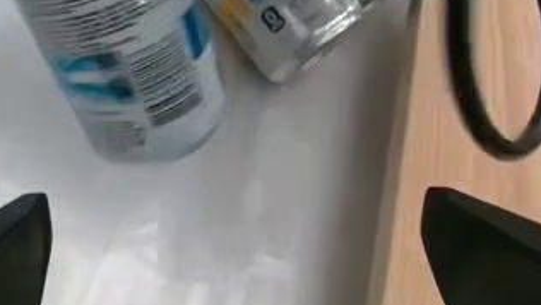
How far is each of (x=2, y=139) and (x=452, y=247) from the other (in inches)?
7.77

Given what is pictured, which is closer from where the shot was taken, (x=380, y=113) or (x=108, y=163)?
(x=108, y=163)

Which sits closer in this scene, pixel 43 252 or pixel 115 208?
pixel 43 252

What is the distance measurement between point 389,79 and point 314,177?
84 mm

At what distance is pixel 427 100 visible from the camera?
276mm

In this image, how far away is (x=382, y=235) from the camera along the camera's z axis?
24.7 cm

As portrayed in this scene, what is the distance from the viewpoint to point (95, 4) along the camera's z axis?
0.501ft

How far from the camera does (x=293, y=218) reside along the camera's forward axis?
0.909 ft

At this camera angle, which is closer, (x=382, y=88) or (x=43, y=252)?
(x=43, y=252)

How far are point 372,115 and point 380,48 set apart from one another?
0.152ft

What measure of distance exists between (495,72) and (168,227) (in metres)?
0.18

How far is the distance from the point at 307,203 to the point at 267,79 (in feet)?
0.22

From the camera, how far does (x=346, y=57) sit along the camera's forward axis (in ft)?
1.07

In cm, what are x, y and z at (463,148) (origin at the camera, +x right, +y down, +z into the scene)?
(8.7, -0.2, 27.4)

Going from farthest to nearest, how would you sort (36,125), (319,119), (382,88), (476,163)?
(382,88)
(319,119)
(476,163)
(36,125)

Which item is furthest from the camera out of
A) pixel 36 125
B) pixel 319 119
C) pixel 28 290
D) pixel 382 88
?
pixel 382 88

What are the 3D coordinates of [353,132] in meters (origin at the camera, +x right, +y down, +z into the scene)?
(0.043, -0.011, 0.309)

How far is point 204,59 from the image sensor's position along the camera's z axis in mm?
182

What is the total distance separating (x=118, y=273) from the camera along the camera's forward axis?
233mm

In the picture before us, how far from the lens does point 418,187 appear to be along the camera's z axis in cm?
25.6

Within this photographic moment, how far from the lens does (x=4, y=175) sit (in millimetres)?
226

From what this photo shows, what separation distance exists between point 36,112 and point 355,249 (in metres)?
0.17

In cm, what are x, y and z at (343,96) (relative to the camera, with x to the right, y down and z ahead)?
(3.9, -3.1, 31.5)
